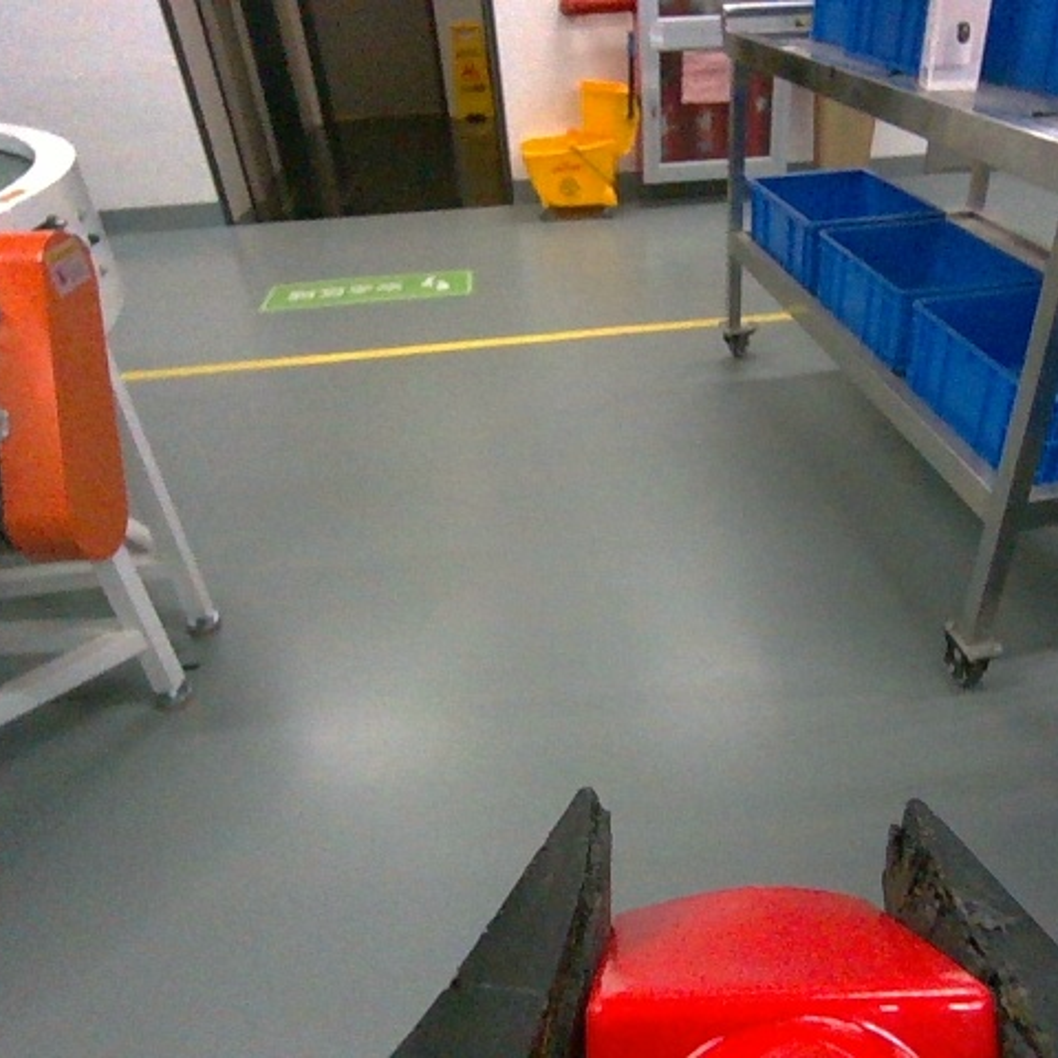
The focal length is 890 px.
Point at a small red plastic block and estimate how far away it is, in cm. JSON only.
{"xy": [737, 970], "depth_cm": 7.2}
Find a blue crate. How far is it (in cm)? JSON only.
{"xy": [948, 265], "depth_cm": 202.9}
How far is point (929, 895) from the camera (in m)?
0.083
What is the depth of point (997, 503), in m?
1.342
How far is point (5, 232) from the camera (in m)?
1.161
